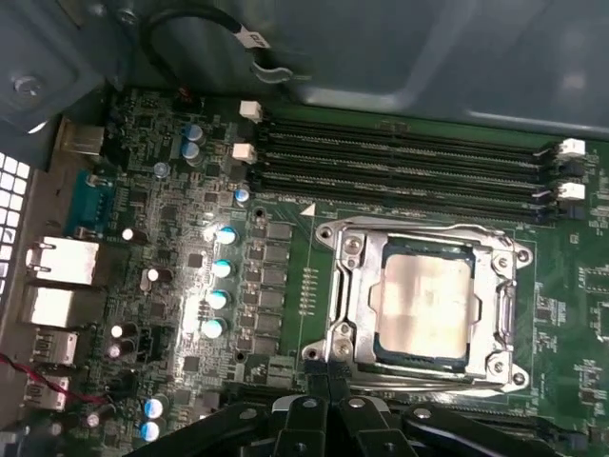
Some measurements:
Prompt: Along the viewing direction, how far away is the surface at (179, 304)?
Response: About 0.175 meters.

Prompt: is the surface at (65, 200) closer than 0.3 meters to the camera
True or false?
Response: True.

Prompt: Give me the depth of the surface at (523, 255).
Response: About 0.180 meters.

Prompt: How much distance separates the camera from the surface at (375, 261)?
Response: About 0.172 meters.

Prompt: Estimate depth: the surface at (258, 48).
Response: About 0.154 meters.

